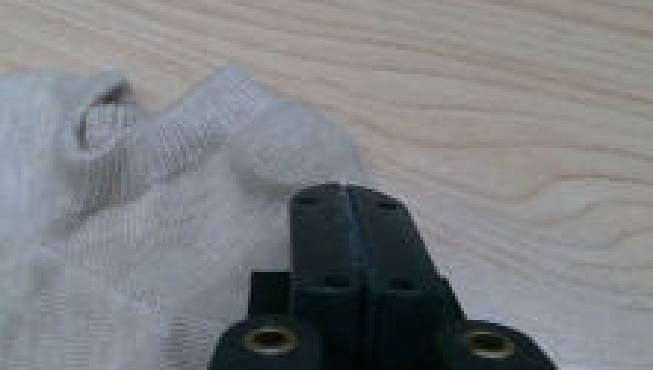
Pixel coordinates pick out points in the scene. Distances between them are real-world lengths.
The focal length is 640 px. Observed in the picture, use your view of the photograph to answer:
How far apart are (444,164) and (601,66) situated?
0.05m

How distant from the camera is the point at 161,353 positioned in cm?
10.6

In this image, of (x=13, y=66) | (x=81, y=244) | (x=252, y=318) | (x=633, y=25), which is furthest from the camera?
(x=633, y=25)

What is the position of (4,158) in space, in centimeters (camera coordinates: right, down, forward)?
(-6.4, -0.5, 12.4)

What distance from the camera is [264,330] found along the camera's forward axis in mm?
73

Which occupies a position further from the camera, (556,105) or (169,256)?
(556,105)

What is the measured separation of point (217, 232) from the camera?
0.10m

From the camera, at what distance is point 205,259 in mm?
107

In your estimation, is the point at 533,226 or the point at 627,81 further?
the point at 627,81

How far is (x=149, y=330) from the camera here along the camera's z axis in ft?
0.36

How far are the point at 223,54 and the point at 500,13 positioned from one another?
2.62 inches

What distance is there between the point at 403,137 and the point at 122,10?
71mm

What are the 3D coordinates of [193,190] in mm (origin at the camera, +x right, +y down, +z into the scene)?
(-24, 1, 113)

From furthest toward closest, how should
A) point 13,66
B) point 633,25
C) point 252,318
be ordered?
point 633,25 > point 13,66 > point 252,318

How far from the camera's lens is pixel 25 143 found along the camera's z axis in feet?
0.41

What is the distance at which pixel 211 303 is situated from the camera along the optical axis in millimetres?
106

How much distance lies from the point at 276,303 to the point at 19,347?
51 mm

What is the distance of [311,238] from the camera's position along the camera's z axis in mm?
88

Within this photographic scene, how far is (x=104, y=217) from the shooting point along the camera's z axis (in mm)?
119

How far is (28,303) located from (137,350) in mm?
22

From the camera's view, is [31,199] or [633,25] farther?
[633,25]

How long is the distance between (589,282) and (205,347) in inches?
2.80

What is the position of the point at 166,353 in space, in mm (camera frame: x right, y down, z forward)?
(-27, 29, 106)
